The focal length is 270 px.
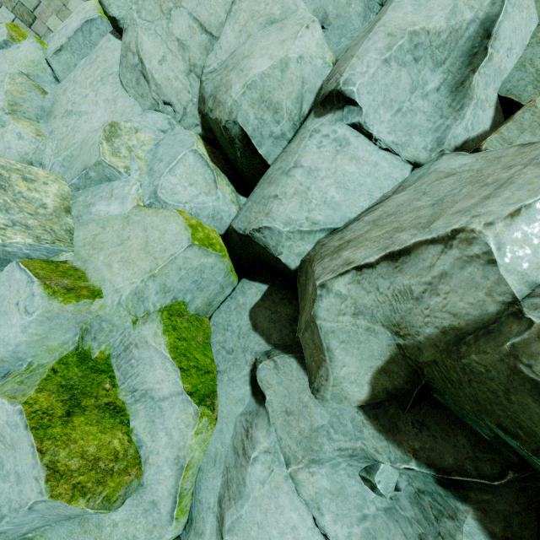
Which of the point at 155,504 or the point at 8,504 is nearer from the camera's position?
the point at 8,504

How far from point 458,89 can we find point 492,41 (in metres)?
0.40

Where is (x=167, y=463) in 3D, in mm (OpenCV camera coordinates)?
(-1139, 2152, 3000)

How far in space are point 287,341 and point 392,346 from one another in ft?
4.87

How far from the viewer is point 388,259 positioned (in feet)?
6.20

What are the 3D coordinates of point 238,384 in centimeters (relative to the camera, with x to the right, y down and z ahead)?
(-39, 141, 332)

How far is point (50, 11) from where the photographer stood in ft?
26.5

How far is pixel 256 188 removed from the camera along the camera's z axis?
3777mm

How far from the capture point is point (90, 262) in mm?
3496

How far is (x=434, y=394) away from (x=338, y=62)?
3693 millimetres

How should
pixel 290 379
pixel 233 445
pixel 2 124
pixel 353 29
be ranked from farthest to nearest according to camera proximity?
pixel 2 124
pixel 353 29
pixel 233 445
pixel 290 379

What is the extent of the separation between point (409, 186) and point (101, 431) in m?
4.09

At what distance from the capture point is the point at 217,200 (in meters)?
4.26

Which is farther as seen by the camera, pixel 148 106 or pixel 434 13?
pixel 148 106

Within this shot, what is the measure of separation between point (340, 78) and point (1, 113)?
21.9ft

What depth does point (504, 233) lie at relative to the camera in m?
1.44

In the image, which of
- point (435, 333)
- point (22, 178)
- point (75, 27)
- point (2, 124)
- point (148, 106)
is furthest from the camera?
point (75, 27)

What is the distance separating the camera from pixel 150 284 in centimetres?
340

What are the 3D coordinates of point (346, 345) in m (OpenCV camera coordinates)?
(0.62, 0.62, 2.20)

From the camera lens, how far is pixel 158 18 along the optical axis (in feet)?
15.2

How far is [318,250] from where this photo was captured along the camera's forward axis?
2910mm

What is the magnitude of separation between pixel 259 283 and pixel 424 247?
2707 millimetres

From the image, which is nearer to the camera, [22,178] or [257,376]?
[257,376]
